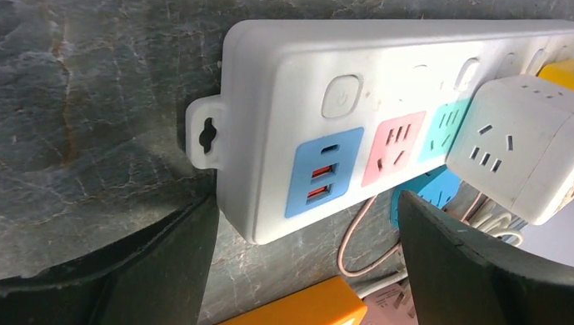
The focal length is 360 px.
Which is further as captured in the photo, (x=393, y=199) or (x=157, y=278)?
(x=393, y=199)

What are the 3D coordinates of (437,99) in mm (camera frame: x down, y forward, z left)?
(-29, 160, -69)

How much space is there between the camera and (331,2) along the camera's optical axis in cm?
13.5

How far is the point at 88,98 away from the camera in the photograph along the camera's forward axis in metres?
0.104

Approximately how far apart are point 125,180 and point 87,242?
2.6cm

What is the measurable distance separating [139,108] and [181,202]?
4.5cm

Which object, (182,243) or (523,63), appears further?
(523,63)

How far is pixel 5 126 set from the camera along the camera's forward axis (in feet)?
0.318

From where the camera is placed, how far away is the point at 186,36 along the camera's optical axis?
0.111 metres

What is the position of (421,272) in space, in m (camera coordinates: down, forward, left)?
(0.035, 0.114, -0.044)

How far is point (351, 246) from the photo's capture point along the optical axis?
10.30 inches

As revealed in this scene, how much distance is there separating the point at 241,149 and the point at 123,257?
0.049 meters

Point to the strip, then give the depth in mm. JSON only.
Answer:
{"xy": [343, 110], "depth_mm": 124}

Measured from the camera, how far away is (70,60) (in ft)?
0.318

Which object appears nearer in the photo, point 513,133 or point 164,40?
point 164,40

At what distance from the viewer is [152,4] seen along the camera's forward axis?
0.330 feet

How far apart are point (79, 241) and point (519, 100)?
0.197 m

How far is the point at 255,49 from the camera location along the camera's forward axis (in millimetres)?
102
